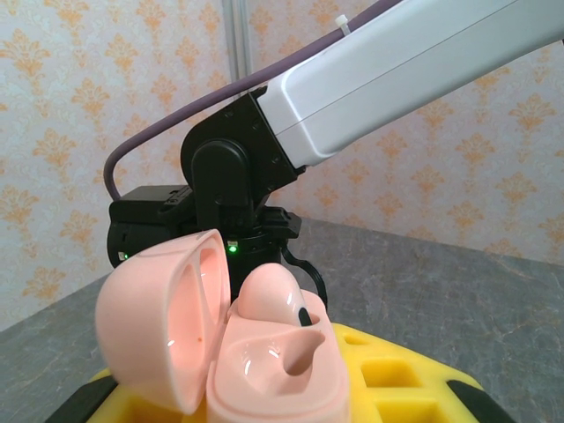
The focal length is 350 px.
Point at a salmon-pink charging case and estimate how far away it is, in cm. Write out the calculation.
Pixel: (220, 352)
Endpoints: (96, 326), (330, 326)
Apparent span = 330 − 96 = 234 px
True span ≈ 4.2 cm
Distance = focal length × true span ÷ apparent span = 350 × 4.2 ÷ 234 = 6.3 cm
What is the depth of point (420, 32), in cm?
17.0
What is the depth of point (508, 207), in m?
0.595
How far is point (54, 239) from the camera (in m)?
0.512
